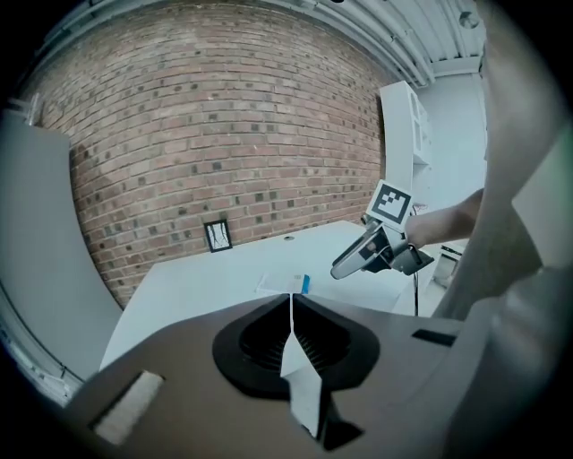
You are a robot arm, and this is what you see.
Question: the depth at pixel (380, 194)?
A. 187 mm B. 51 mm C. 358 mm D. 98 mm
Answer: A

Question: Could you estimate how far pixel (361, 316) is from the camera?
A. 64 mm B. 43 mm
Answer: A

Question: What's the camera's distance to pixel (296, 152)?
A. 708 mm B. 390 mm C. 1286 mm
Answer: A

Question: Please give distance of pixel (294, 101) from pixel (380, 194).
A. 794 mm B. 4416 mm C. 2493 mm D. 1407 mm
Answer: A

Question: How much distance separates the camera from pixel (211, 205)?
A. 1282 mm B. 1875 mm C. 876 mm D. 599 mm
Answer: D

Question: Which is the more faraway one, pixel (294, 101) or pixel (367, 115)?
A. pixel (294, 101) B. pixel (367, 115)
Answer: B

